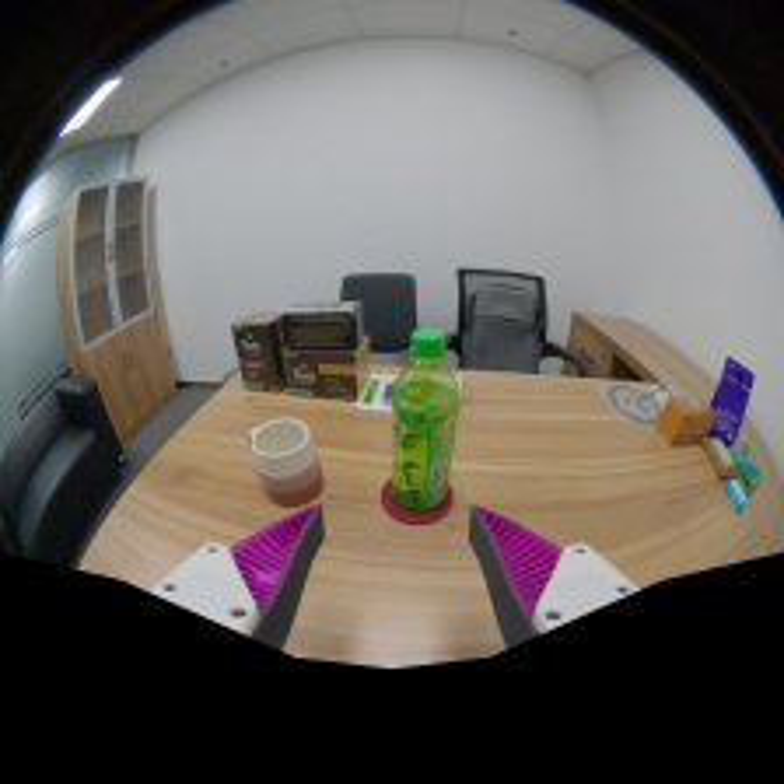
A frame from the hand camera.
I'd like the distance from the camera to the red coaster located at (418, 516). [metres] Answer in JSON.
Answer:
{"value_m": 0.327}
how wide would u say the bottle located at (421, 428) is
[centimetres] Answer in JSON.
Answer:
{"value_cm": 5.8}
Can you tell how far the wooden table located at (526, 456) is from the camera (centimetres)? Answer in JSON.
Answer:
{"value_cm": 41.1}
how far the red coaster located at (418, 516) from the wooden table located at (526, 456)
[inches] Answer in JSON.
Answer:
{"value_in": 7.6}
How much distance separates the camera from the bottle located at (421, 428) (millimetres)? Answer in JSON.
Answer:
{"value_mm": 274}
